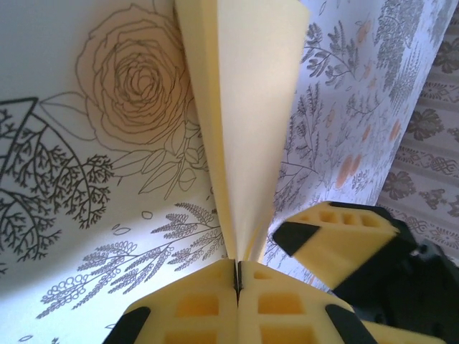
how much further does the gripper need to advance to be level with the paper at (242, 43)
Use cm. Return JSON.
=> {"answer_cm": 4.0}
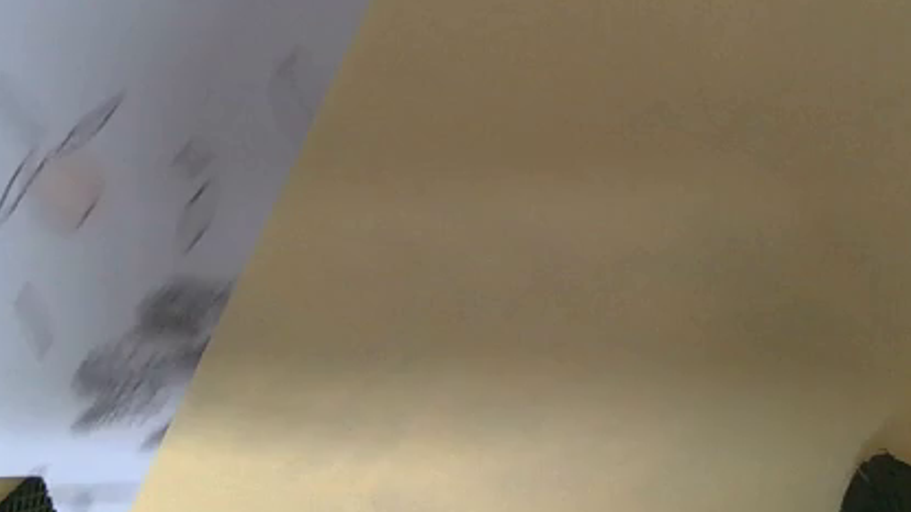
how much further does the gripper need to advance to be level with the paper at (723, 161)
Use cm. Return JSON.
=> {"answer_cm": 1.4}
